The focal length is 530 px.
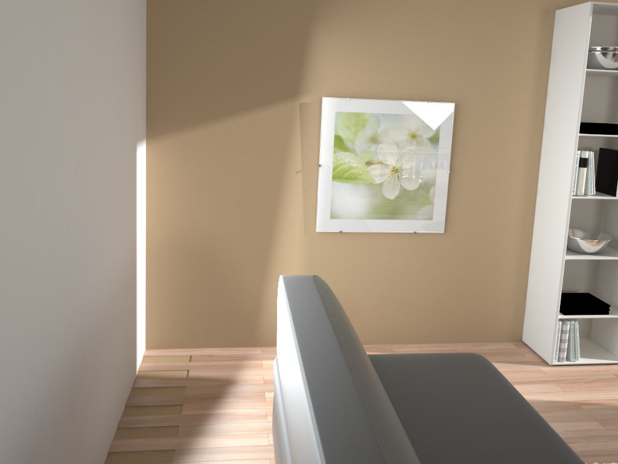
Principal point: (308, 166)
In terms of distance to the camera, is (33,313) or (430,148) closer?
(33,313)

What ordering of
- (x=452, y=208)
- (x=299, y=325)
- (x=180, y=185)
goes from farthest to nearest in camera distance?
(x=452, y=208) → (x=180, y=185) → (x=299, y=325)

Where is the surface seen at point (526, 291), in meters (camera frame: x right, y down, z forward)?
(1.44, 0.83, 3.50)

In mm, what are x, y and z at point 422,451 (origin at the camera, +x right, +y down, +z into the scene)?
(358, 894, 1670)

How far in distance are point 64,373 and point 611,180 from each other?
3.07 m

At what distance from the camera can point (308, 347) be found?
1.55m

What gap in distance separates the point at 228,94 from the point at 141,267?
1103mm

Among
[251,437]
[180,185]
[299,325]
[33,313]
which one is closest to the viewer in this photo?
[33,313]

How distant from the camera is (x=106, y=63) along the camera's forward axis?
2.11 meters

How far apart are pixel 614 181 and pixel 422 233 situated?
1.17m

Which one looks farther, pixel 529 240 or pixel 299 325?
pixel 529 240

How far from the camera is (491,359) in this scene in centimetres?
329

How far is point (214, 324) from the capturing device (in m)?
3.26

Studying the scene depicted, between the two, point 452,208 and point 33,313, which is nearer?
point 33,313

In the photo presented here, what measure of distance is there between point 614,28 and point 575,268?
1.56m

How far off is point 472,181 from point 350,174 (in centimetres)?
79

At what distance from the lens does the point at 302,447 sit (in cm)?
134

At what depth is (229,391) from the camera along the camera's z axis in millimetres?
2809

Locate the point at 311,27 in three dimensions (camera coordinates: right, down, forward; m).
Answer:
(0.02, -0.81, 3.09)

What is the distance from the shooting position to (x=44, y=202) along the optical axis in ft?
4.83

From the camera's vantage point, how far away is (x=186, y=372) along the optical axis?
299cm

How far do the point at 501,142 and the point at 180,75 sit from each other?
200cm

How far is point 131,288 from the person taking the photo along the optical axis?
2732 mm
